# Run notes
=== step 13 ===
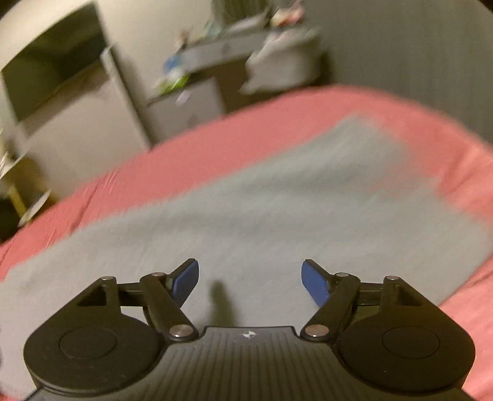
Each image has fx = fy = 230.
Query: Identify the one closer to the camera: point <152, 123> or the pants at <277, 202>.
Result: pants at <277, 202>
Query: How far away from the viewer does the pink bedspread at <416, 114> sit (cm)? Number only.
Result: 29.9
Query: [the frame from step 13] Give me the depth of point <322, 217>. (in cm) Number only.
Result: 21.1
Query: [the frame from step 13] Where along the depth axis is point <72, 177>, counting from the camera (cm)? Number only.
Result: 163.3
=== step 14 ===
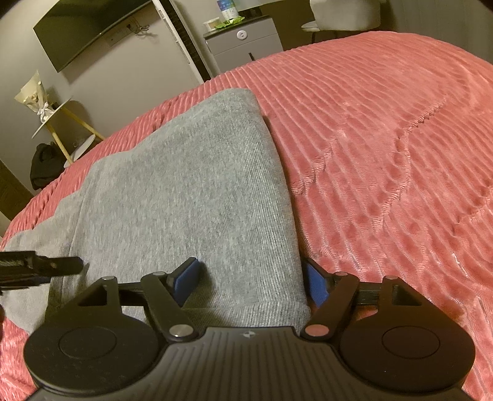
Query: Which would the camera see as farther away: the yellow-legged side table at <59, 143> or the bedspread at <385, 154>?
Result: yellow-legged side table
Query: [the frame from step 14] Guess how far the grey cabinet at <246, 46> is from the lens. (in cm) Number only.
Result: 118.6
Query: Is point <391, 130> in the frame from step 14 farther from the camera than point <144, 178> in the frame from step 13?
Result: no
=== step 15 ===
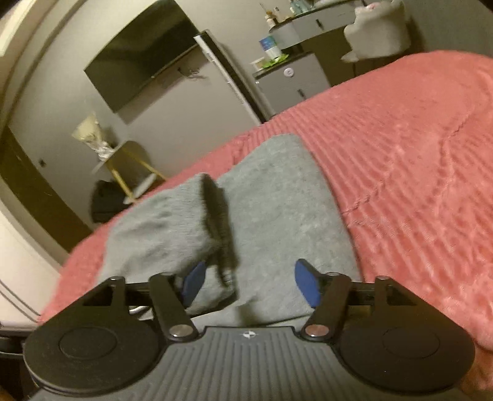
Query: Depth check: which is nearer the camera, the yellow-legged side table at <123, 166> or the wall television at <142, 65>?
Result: wall television
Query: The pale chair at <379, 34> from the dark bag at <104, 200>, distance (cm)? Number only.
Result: 251.9
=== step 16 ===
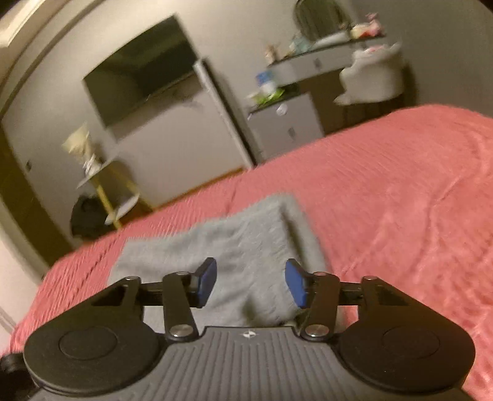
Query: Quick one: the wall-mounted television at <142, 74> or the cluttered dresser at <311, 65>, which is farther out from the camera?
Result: wall-mounted television
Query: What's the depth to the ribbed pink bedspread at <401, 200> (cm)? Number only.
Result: 28.4
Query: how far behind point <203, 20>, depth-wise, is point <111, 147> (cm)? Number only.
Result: 49.9
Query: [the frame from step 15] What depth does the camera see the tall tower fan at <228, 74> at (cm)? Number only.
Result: 145.0
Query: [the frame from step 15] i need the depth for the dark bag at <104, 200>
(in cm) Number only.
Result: 188.8
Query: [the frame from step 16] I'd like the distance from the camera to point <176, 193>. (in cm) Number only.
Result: 214.6
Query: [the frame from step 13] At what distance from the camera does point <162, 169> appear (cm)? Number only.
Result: 41.1
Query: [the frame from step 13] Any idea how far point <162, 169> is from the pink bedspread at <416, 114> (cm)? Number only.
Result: 47.5
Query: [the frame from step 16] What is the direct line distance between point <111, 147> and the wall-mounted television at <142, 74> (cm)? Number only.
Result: 77.3
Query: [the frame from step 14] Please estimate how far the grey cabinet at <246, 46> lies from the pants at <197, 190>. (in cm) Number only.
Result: 138.0
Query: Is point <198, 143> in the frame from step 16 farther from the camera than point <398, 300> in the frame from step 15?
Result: yes
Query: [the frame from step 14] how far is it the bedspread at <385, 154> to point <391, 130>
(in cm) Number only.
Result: 4.0
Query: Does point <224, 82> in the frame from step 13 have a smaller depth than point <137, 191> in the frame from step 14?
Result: no
